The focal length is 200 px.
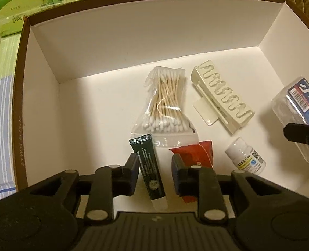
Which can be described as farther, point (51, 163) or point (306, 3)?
point (306, 3)

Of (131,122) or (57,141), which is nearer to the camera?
(57,141)

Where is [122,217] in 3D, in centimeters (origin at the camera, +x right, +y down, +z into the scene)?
(-1.1, 3.1, 6.2)

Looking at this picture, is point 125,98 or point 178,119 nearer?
point 178,119

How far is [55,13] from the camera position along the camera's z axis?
0.15 meters

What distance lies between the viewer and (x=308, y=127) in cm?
13.8

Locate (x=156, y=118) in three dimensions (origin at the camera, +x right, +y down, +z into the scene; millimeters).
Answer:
(2, -8, 218)

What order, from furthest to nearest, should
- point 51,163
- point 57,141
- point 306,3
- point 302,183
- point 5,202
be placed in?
point 306,3, point 302,183, point 57,141, point 51,163, point 5,202

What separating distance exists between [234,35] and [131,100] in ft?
0.59

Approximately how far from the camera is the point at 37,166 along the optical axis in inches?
4.72

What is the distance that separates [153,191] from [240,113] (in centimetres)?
12.0

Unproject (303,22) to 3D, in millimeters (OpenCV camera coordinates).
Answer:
(208, -137, 193)

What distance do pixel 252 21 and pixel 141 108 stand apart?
203mm

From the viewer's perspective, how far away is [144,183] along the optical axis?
20.5 cm

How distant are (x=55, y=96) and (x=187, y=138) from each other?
16.0 cm

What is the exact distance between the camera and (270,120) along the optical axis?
25.0cm

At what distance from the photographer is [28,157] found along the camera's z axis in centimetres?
10.9

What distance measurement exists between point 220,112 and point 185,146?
0.193ft

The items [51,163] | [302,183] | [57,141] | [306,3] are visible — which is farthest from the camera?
[306,3]

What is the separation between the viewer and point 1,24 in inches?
9.42

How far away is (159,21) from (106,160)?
0.536 feet

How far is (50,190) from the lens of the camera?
0.266ft

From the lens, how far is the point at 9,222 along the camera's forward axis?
0.160ft
